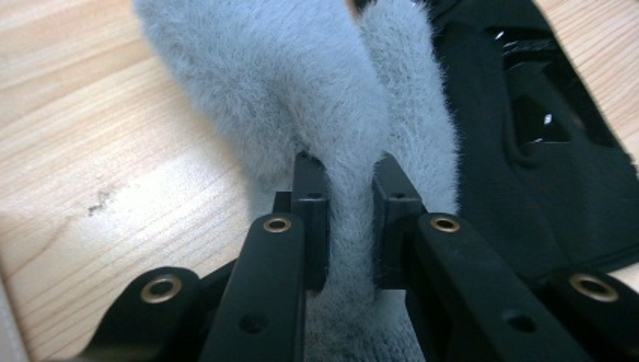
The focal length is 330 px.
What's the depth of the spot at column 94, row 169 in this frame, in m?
0.135

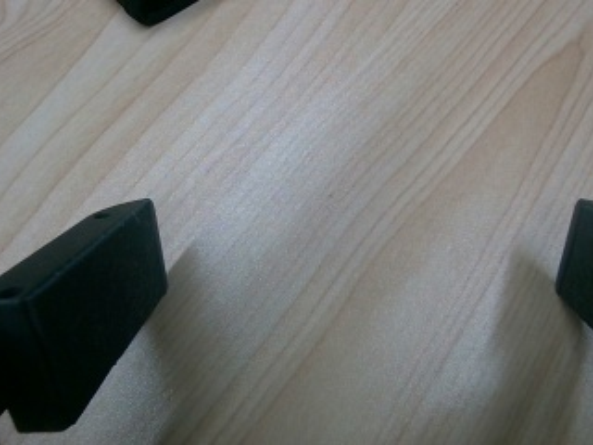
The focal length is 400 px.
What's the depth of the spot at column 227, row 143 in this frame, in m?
0.111

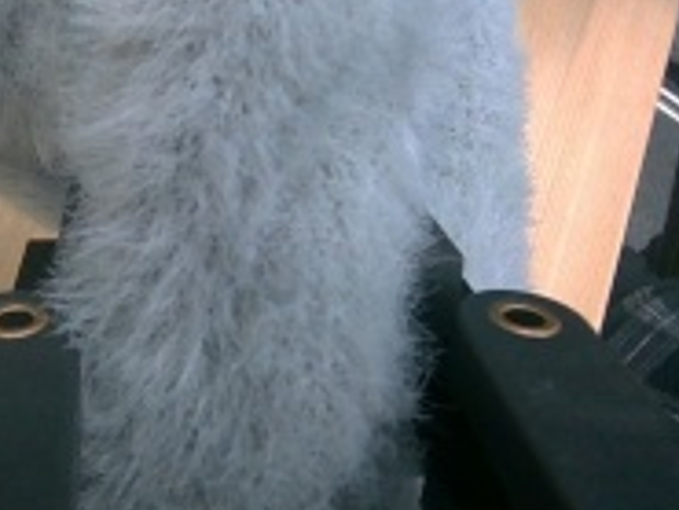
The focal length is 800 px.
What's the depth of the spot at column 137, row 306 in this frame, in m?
0.076

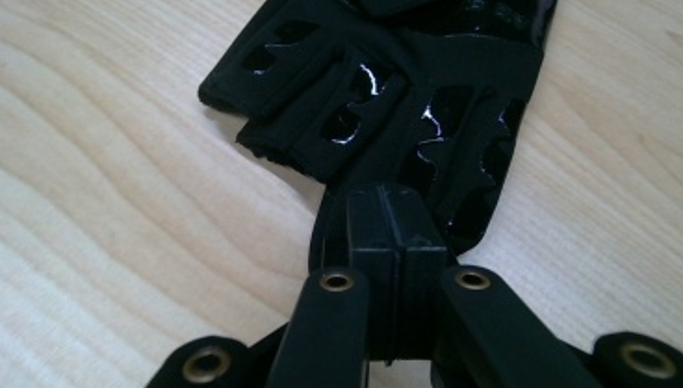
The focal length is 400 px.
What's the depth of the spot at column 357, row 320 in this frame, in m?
0.061

